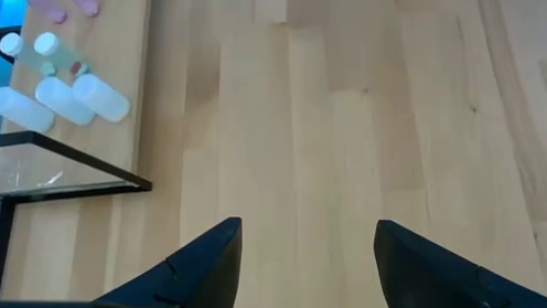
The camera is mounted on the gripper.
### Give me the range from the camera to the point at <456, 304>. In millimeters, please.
About 63 mm.

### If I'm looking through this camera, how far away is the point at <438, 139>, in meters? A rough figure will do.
Roughly 0.39 m from the viewpoint.

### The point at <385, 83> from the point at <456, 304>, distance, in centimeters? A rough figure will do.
About 40 cm, straight-line.

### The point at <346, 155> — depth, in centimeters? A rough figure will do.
Roughly 41 cm.

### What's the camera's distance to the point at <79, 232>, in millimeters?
About 447 mm from the camera.

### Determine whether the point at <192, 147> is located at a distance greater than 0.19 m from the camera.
yes

